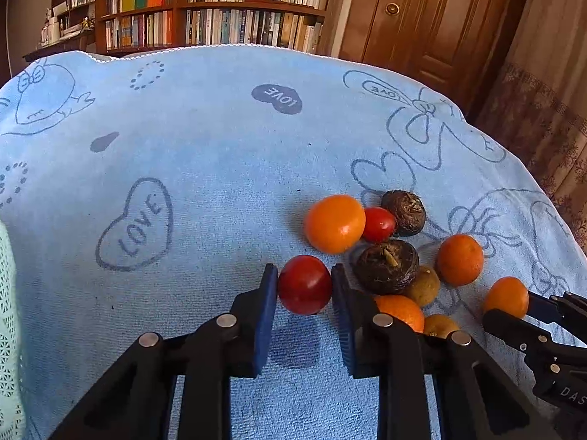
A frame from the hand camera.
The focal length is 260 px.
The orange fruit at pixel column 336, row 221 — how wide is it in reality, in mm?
39 mm or so.
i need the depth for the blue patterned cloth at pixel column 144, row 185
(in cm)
Looks like 17.8 cm.
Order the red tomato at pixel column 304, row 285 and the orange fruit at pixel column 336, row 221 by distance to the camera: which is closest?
the red tomato
